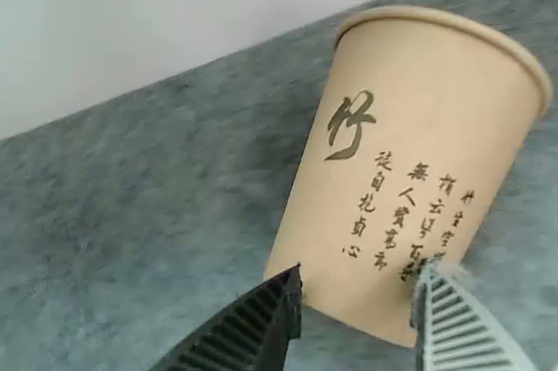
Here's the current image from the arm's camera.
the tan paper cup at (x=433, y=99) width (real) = 6 centimetres
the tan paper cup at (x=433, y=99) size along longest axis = 9 centimetres
